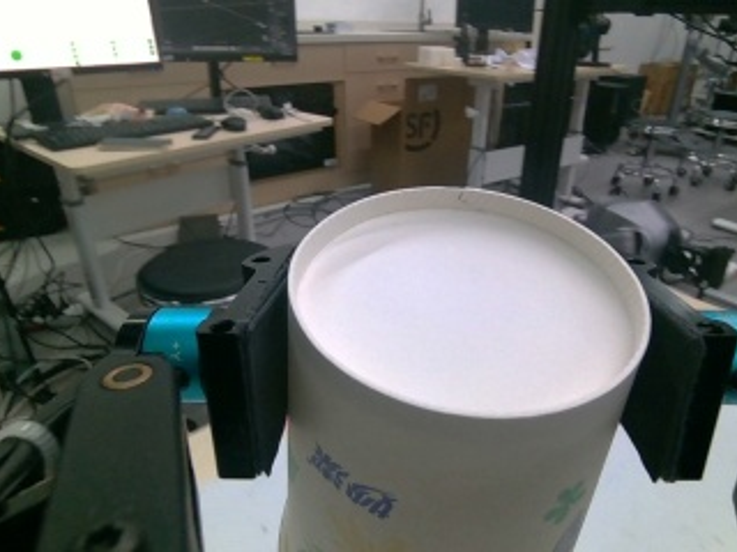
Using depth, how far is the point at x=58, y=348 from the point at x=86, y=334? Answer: 0.3 ft.
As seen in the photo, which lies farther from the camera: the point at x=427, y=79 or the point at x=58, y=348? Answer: The point at x=427, y=79.
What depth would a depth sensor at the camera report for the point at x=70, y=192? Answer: 5.0 ft.
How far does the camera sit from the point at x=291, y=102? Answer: 8.7 ft.
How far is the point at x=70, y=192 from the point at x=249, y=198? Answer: 1.9 ft.
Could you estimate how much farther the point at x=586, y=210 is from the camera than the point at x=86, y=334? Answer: 2.7 ft.
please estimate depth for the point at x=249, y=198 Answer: 6.3 ft.
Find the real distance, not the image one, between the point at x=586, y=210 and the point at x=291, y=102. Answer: 5.4 ft.
